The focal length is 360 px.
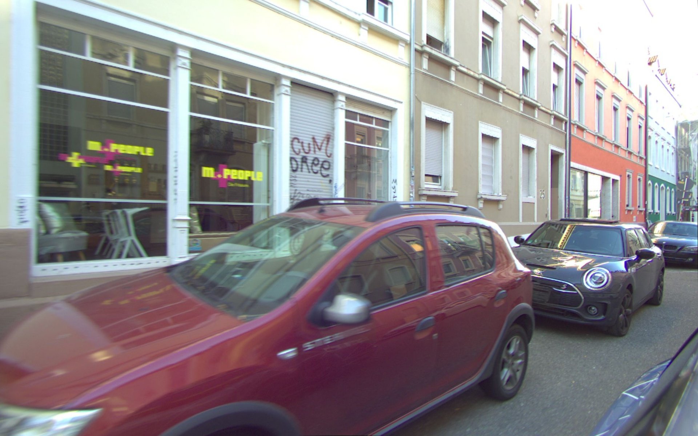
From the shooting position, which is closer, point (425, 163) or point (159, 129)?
point (425, 163)

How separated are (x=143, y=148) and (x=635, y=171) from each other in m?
25.7

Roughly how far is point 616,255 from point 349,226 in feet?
15.7

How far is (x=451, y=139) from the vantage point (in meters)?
9.23

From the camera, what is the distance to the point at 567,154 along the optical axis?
14.2m

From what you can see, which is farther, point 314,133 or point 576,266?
point 314,133

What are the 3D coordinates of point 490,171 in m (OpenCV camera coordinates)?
(4.40, -1.22, 10.82)

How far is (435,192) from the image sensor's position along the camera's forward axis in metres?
8.60

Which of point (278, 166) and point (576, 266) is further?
point (278, 166)

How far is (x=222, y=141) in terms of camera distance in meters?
10.3

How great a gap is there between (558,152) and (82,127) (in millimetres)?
15790

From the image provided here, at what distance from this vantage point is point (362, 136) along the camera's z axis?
916 cm

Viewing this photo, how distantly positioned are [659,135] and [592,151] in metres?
15.1

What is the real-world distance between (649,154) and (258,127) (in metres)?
27.0

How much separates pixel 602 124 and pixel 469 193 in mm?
12684

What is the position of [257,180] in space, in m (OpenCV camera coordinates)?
(-1.56, -0.57, 6.47)

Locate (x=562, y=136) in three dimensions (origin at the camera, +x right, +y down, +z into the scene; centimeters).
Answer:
(842, -289, 1394)

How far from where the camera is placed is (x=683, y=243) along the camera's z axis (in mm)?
11514

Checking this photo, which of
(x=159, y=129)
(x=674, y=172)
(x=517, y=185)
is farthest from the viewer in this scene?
(x=674, y=172)

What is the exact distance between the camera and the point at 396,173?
26.4 ft

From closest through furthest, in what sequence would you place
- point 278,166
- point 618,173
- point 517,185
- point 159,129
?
point 278,166
point 159,129
point 517,185
point 618,173

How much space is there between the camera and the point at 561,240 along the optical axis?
6.89 metres

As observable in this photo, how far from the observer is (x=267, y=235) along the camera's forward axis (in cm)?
252
